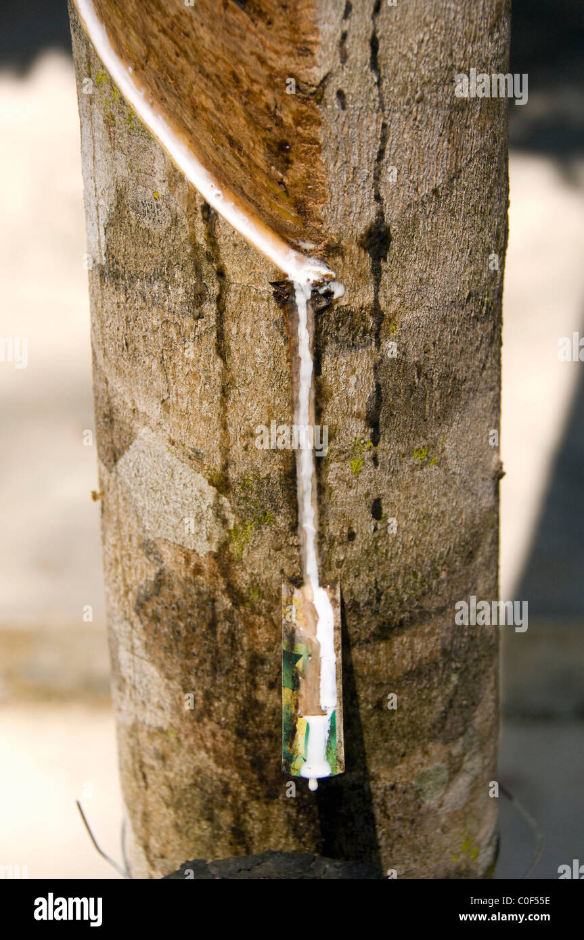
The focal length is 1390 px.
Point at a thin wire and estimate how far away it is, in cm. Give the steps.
Location: (533, 827)
Edges: (502, 786), (538, 863)
Size in pixels = √((538 - 502)² + (863 - 786)²) = 85 px
Real size ≈ 4.5 cm
Distance from the camera = focal length × real size / size in pixels = 1390 × 4.5 / 85 = 73.6 cm
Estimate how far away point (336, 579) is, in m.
0.510
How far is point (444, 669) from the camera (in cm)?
54.7
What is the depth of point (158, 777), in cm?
57.2
